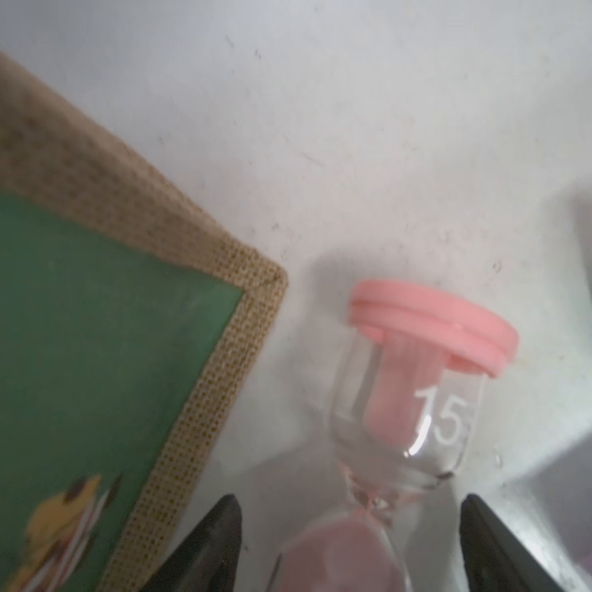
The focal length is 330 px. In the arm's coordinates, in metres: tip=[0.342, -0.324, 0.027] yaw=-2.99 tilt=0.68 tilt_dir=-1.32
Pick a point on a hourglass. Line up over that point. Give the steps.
Hourglass: pixel (420, 338)
Going straight down, the gripper lands at: (327, 486)
Gap right in the picture ≈ 0.025 m
Gap up in the picture ≈ 0.040 m
Picture right, in the arm's axes = (cos(yaw), sin(yaw)) = (cos(-2.99), sin(-2.99)) = (-0.989, -0.151)
Picture up, in the arm's axes = (-sin(yaw), cos(yaw)) = (0.151, -0.989)
Move = gap right × picture right + gap up × picture up = 0.025 × (-0.989, -0.151) + 0.040 × (0.151, -0.989) = (-0.019, -0.043) m
Target = tip + move = (0.342, -0.324) + (-0.019, -0.043) = (0.323, -0.367) m
Distance to move = √((-0.019)² + (-0.043)²) = 0.047 m
Lined up already (within 0.02 m)? 0.047 ≥ 0.02, so no
